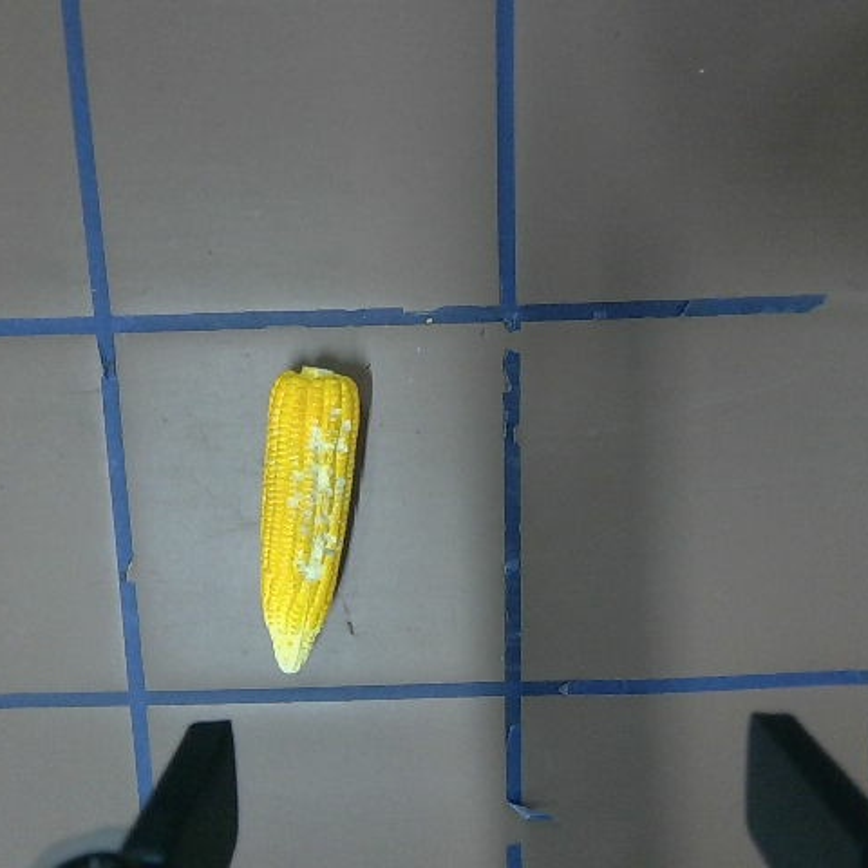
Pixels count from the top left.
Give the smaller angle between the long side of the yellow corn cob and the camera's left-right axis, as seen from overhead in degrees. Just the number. 84
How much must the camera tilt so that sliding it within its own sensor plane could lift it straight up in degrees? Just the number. 79
